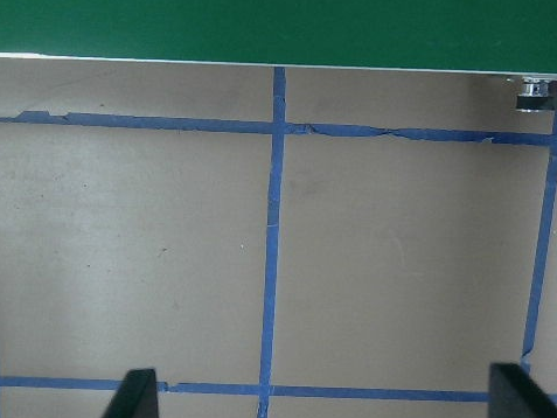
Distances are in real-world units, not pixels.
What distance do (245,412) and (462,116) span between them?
328 mm

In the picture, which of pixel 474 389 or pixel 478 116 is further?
pixel 474 389

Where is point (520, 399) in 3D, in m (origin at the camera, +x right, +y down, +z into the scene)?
(0.056, 0.044, 0.128)

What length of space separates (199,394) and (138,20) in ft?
1.083

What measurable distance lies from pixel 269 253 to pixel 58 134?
20.3 cm

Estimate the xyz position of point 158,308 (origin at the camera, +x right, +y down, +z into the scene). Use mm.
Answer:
(-106, 88, 484)

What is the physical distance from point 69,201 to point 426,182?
305 mm

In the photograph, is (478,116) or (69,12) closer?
(69,12)

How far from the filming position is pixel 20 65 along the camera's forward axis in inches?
17.10

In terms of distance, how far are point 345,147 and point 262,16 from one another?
0.139 meters

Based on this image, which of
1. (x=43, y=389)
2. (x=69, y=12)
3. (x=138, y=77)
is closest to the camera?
(x=69, y=12)

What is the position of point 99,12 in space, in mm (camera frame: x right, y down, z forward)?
(-120, -132, 357)

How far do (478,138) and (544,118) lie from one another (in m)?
0.058

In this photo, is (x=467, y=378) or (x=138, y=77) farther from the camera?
(x=467, y=378)

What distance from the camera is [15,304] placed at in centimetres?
48.2

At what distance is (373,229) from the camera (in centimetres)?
46.9

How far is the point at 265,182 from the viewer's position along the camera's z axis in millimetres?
459

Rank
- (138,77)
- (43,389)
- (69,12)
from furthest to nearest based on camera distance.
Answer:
(43,389), (138,77), (69,12)

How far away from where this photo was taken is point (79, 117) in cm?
44.4

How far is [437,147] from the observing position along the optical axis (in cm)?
45.3

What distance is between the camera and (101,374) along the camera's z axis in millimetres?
498

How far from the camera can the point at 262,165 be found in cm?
45.5

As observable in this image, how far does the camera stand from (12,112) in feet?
1.453
